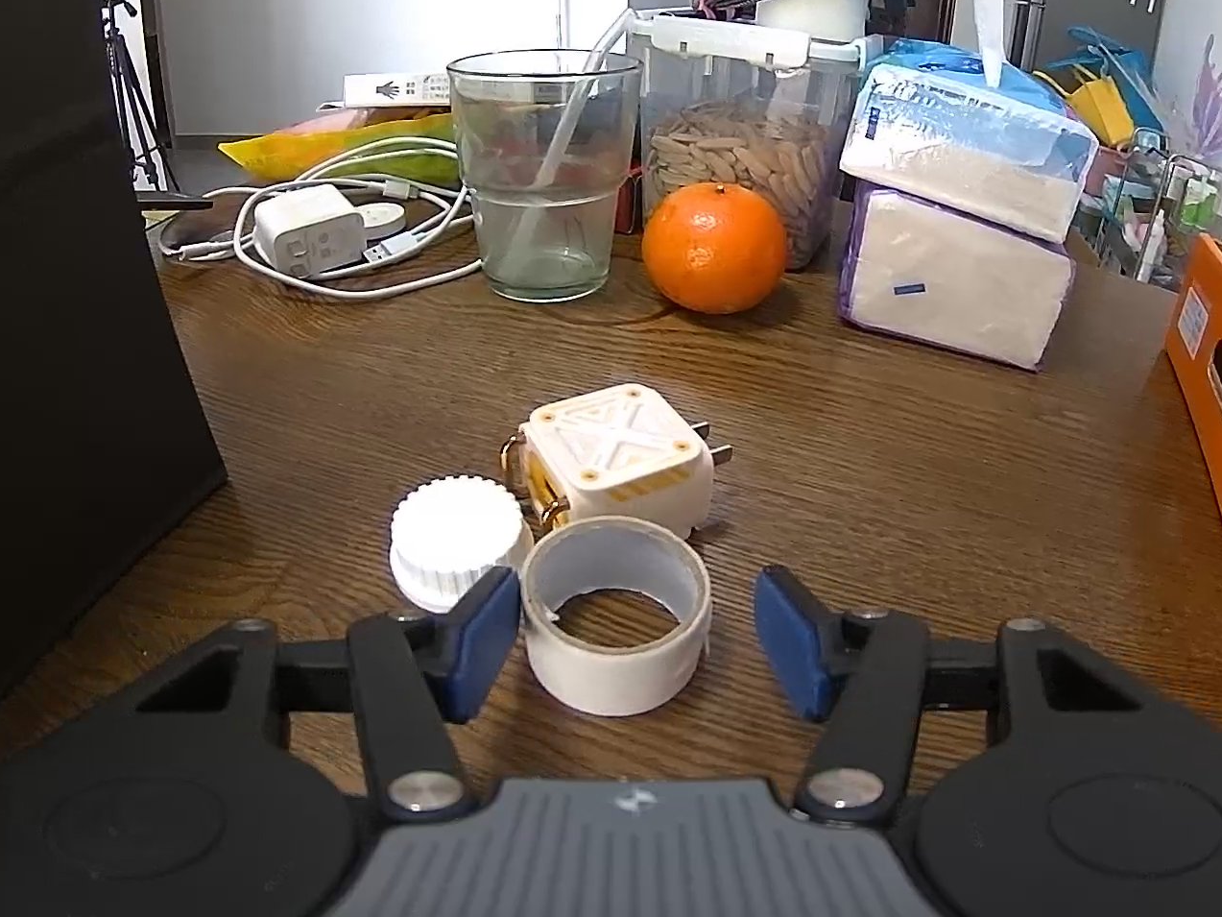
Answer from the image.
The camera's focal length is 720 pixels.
the orange, width
Answer:
0.064 meters
